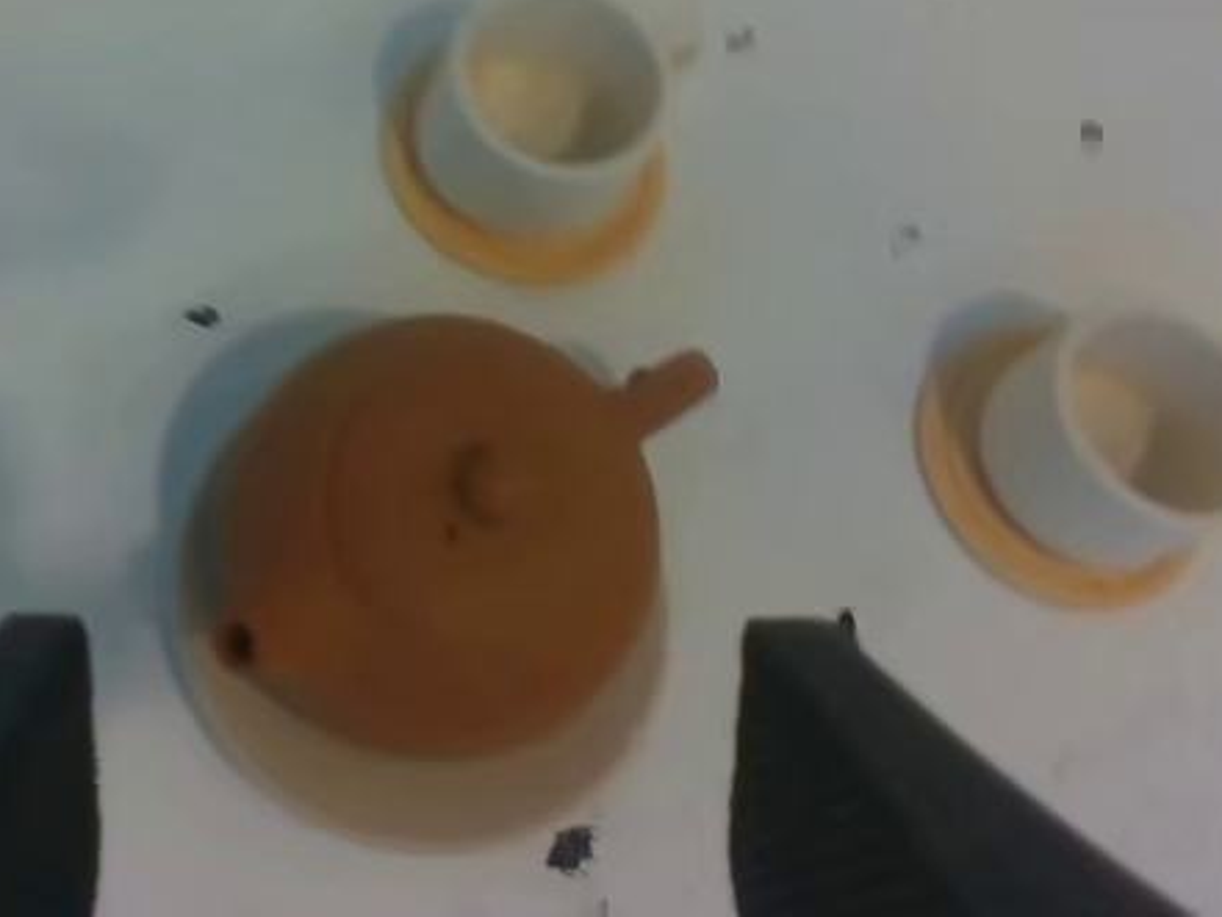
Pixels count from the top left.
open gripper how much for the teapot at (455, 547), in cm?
I'd put it at 8.2 cm.
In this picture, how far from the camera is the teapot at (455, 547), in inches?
It's roughly 11.9 in from the lens.
